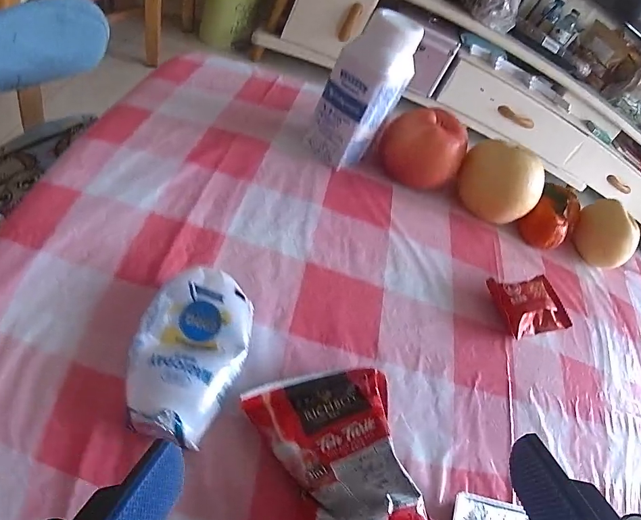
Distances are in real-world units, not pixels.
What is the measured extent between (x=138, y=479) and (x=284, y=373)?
5.59 inches

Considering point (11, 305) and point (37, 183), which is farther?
point (37, 183)

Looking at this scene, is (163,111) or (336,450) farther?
(163,111)

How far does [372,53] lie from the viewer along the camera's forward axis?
0.272 meters

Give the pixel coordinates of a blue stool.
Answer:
[30,49]

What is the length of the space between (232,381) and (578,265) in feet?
1.241

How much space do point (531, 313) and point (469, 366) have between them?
0.250 ft

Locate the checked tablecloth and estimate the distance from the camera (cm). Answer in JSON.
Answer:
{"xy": [280, 231], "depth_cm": 28.2}

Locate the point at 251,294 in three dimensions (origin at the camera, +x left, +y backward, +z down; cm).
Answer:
(4.1, -24.5, 2.0)

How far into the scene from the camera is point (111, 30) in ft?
4.256

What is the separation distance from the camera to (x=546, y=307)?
290 mm

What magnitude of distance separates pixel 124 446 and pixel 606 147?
1672mm

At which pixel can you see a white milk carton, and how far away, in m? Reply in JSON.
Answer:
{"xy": [364, 90], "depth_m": 0.288}

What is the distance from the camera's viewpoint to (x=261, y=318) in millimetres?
237

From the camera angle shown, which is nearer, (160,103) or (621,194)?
(160,103)

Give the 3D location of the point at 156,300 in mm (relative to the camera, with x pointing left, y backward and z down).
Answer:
(86, -206, 19)

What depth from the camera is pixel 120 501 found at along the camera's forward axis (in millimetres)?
71

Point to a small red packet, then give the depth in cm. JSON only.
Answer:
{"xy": [528, 306], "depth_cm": 28.5}

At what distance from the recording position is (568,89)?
3.891 ft

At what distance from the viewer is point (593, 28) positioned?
1164 mm

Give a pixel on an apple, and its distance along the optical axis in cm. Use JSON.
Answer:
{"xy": [425, 147], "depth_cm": 32.5}

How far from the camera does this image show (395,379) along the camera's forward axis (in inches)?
9.35
